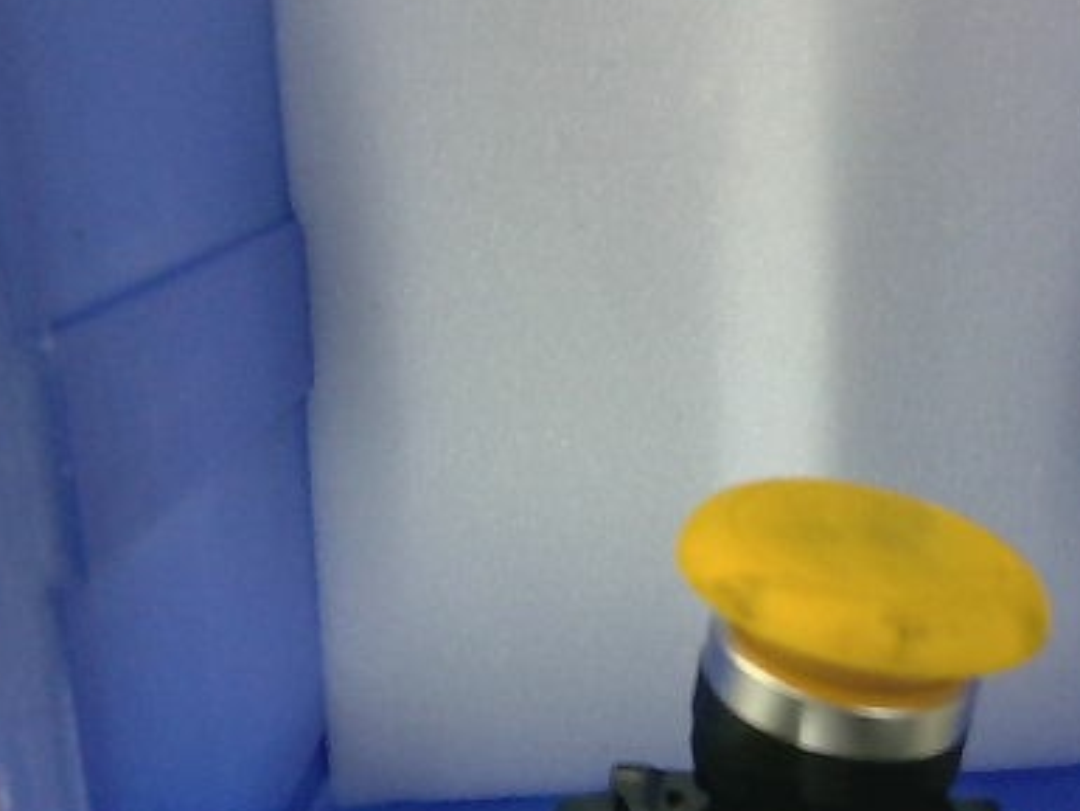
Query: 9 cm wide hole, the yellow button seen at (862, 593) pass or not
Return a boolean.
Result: True
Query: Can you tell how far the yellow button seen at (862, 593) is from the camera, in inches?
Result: Roughly 5.5 in.
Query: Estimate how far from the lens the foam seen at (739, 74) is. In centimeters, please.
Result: Roughly 24.8 cm.
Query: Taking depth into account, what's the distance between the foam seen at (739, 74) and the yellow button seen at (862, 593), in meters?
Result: Roughly 0.136 m.
